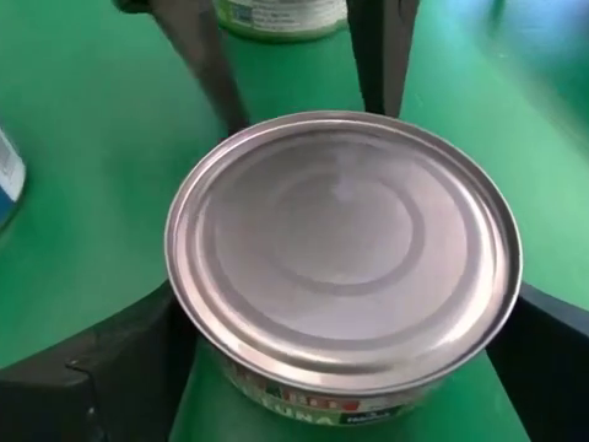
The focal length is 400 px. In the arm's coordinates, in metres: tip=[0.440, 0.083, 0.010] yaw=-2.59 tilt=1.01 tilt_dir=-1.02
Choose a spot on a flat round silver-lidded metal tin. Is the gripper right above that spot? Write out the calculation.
Flat round silver-lidded metal tin: pixel (342, 253)
Going straight down, the gripper lands at: (338, 290)
Gap right in the image: about -0.001 m
Gap up in the image: about -0.004 m
Image right, in the arm's axes = (cos(yaw), sin(yaw)) = (cos(-2.59), sin(-2.59)) = (-0.852, -0.524)
Image up, in the arm's axes = (-sin(yaw), cos(yaw)) = (0.524, -0.852)
Move = gap right * image right + gap up * image up = -0.001 * (-0.852, -0.524) + (-0.004) * (0.524, -0.852) = (-0.001, 0.004) m
Goal = tip + move = (0.440, 0.083) + (-0.001, 0.004) = (0.439, 0.087) m
Distance to move = sqrt((-0.001)^2 + 0.004^2) = 0.004 m
Lined up (within 0.02 m)? 0.004 < 0.02, so yes
